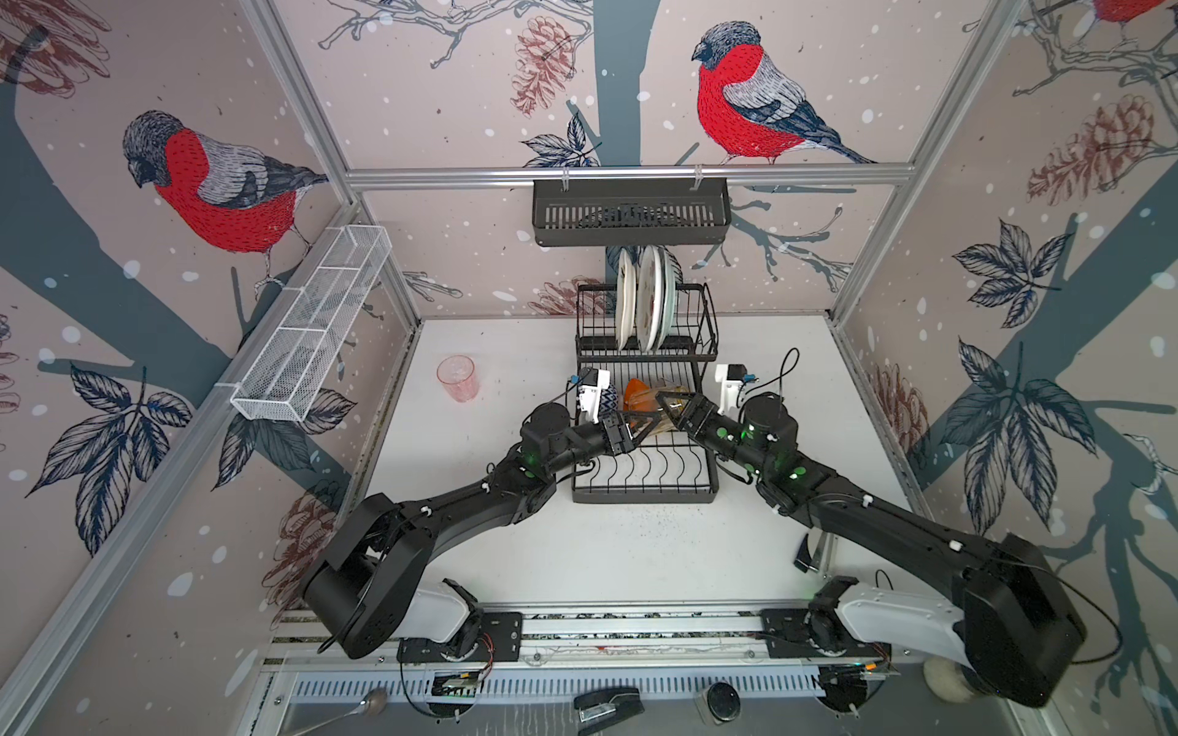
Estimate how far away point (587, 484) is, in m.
0.91
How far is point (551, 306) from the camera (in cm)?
125.8
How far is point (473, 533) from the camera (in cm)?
54.9
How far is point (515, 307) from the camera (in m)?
1.26
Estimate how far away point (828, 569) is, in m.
0.79
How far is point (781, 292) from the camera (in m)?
1.22
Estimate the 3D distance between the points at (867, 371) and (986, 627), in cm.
82.8
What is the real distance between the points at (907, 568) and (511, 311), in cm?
104.0
